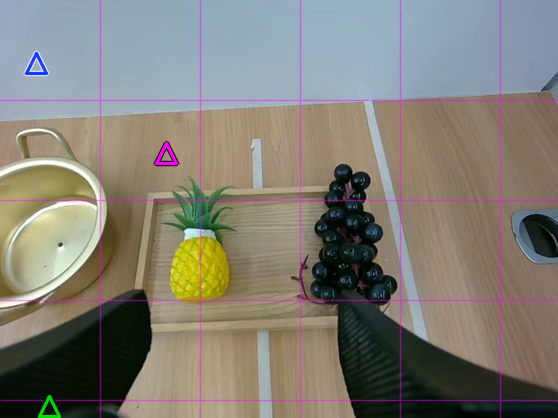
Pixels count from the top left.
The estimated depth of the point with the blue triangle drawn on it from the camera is 41.1 cm.
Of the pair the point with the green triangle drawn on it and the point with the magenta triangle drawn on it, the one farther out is the point with the magenta triangle drawn on it.
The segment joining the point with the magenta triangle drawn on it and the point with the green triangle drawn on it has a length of 42.2 cm.
